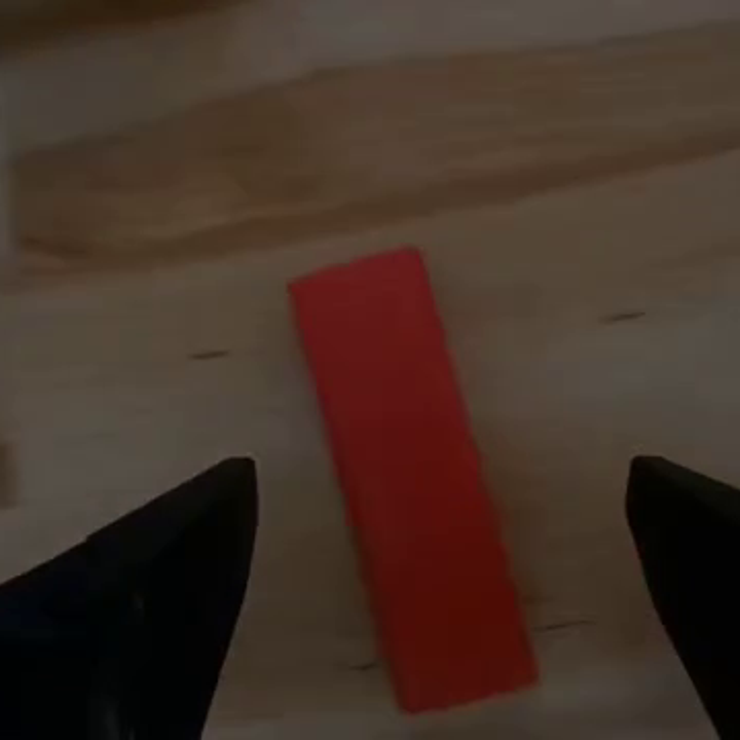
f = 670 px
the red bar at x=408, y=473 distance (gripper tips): 1.3 centimetres
